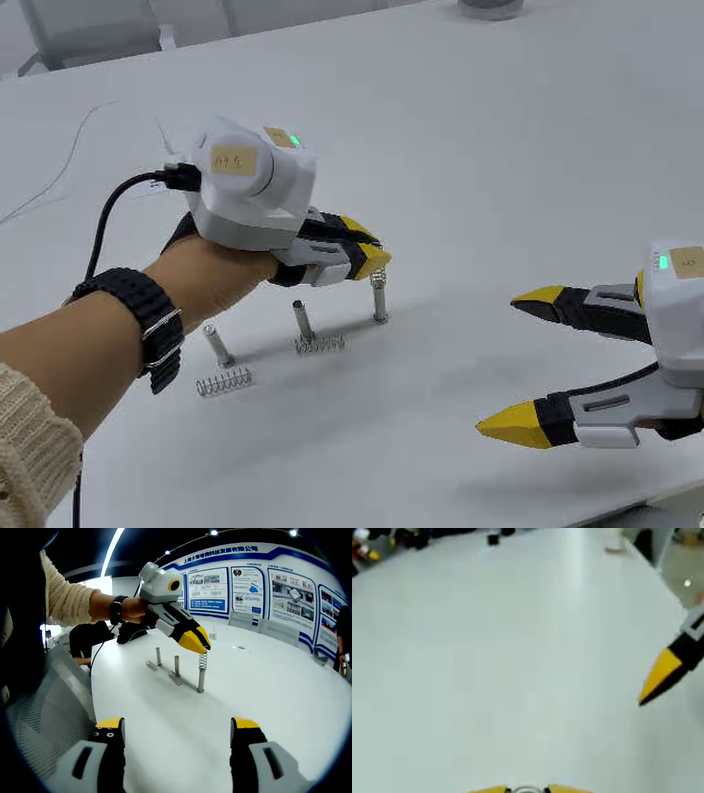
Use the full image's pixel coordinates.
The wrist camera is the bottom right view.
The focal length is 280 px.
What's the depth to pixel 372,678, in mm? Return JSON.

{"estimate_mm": 370}

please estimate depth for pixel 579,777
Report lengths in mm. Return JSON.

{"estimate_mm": 225}

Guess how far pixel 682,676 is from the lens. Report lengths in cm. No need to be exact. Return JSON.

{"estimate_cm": 20}

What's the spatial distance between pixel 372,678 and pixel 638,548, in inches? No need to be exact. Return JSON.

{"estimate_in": 46}

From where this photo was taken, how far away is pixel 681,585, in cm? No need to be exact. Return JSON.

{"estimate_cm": 273}

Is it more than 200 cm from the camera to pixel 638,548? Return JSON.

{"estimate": false}

